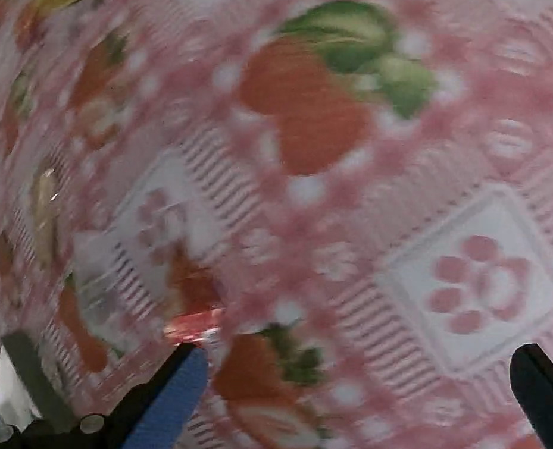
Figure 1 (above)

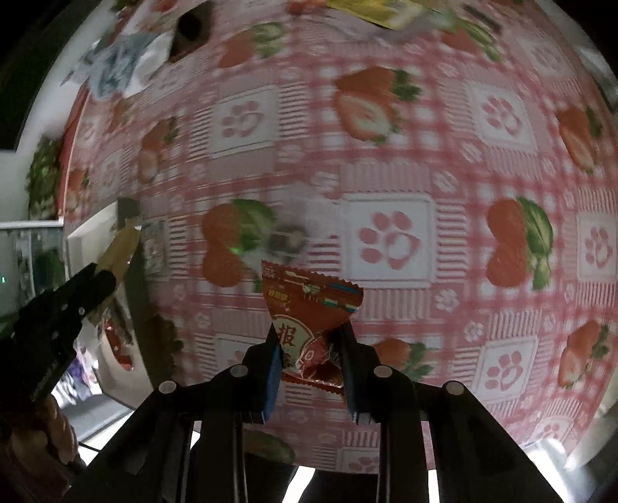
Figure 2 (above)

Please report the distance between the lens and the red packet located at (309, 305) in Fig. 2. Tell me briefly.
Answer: Depth: 10.4 cm.
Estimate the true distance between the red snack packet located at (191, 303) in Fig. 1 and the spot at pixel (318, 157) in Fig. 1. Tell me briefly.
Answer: 12.1 cm or so.
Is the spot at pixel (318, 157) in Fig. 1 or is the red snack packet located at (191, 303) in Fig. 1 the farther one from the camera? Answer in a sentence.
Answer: That would be the red snack packet located at (191, 303) in Fig. 1.
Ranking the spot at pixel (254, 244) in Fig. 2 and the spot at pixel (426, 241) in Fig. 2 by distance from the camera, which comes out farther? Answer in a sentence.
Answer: The farther one is the spot at pixel (254, 244) in Fig. 2.
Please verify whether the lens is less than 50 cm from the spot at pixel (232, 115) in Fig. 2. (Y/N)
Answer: Y
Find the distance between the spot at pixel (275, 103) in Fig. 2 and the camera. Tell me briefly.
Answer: Depth: 18.2 cm.
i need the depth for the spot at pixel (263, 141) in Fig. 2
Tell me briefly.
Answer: Roughly 18.8 cm from the viewpoint.
